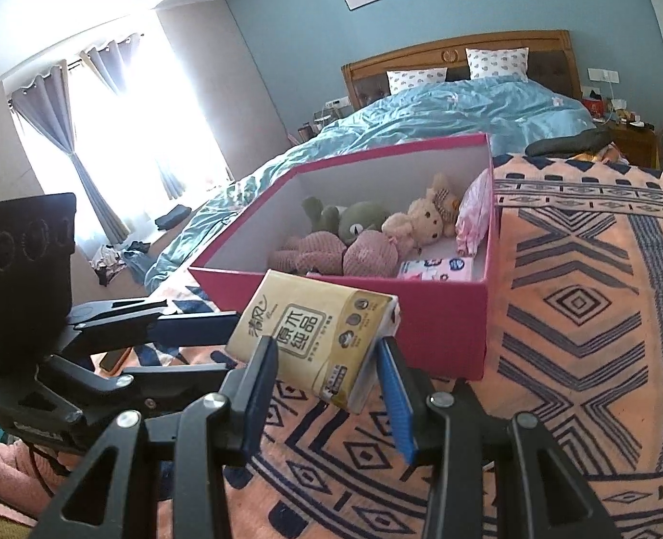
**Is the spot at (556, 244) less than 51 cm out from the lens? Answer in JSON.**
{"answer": true}

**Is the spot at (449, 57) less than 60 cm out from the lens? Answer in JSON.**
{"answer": false}

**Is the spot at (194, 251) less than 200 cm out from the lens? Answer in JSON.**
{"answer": true}

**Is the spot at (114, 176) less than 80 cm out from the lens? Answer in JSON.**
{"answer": false}

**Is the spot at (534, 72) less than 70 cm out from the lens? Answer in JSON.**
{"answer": false}

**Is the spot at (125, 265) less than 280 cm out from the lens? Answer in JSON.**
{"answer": true}

